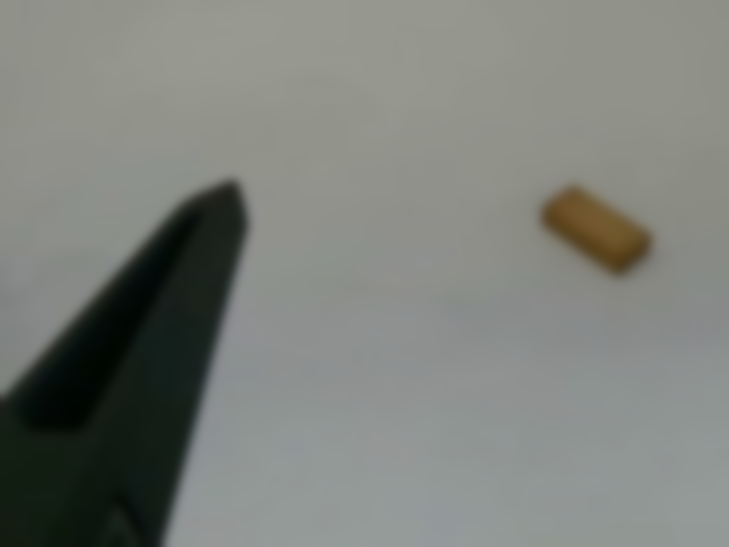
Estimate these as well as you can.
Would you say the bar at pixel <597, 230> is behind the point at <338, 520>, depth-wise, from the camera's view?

yes

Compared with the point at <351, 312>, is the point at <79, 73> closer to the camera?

no

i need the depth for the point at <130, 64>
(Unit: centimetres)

58.1 cm

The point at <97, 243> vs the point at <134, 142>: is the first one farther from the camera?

no

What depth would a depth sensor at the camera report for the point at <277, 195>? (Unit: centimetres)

44.9 cm

